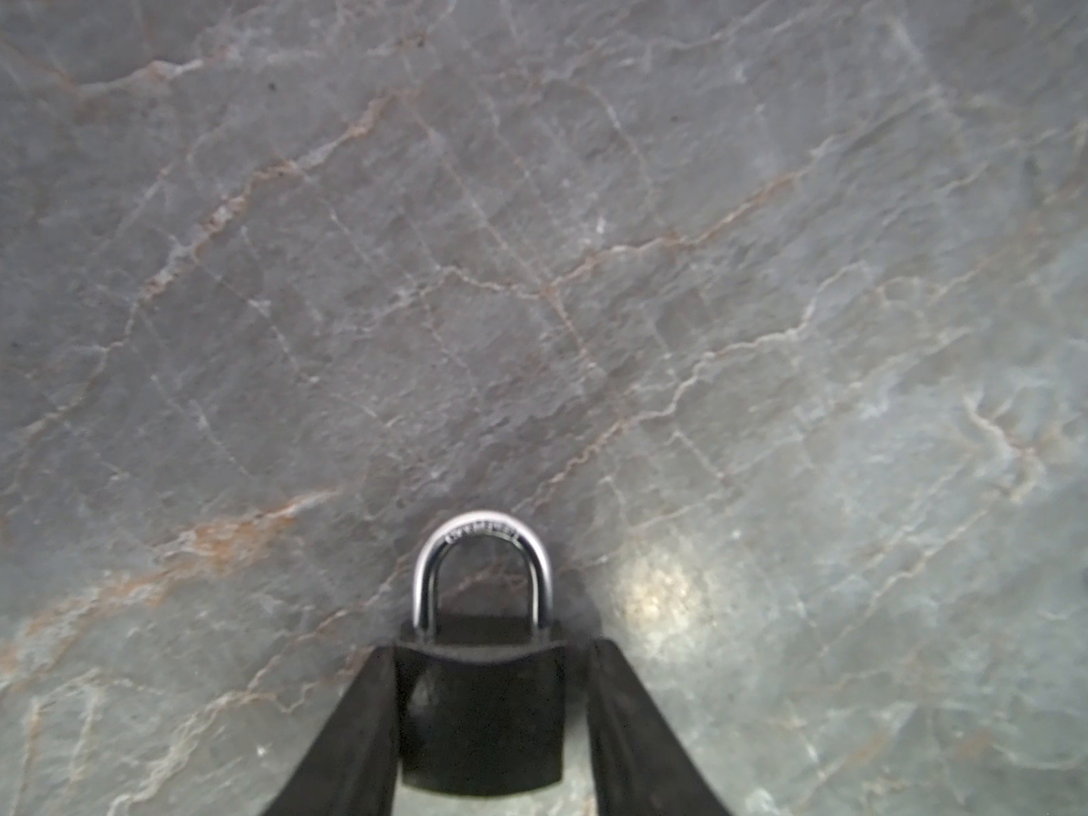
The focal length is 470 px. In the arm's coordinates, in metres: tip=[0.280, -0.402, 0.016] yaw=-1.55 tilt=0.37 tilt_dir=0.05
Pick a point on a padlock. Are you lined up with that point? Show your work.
Padlock: pixel (481, 718)
Going straight down, the gripper lands at: (481, 677)
Offset right in the image ~ 0.000 m
Offset up in the image ~ 0.001 m
Image right, in the arm's axes = (cos(yaw), sin(yaw)) = (cos(-1.55), sin(-1.55)) = (0.021, -1.000)
Image up, in the arm's axes = (-sin(yaw), cos(yaw)) = (1.000, 0.021)
Move = offset right * image right + offset up * image up = 0.000 * (0.021, -1.000) + 0.001 * (1.000, 0.021) = (0.001, 0.000) m
New position = tip + move = (0.280, -0.402) + (0.001, 0.000) = (0.281, -0.402) m
Distance to move = sqrt(0.001**2 + 0.000**2) = 0.001 m
Lined up (within 0.02 m)? 0.001 < 0.02, so yes
